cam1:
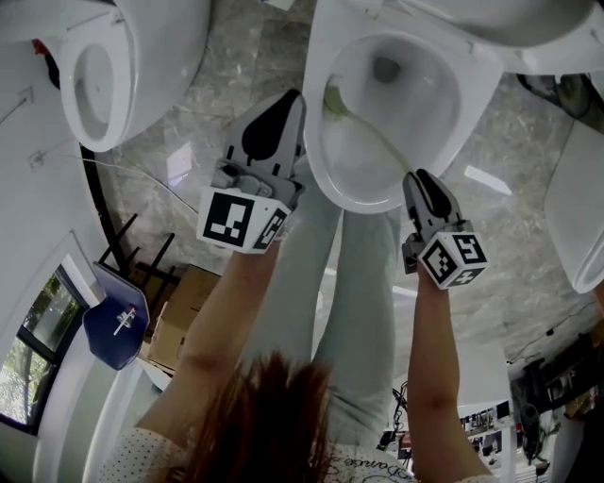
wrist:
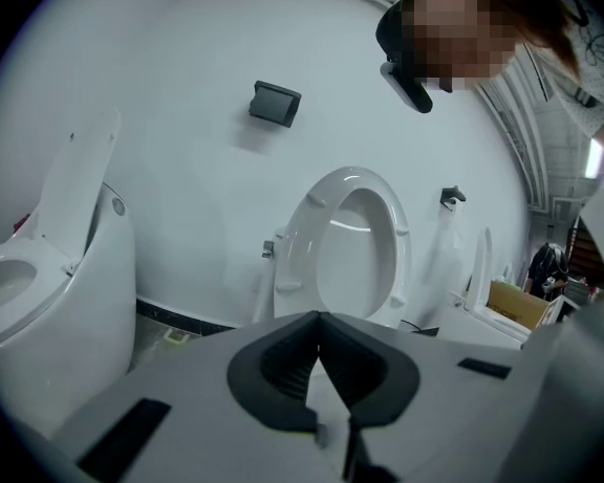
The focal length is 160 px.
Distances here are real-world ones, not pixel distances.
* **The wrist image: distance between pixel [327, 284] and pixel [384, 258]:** 17 centimetres
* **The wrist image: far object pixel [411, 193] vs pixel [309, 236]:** Pixel [411, 193]
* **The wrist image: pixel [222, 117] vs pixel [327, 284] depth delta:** 13 centimetres
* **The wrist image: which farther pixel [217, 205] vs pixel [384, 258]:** Pixel [217, 205]
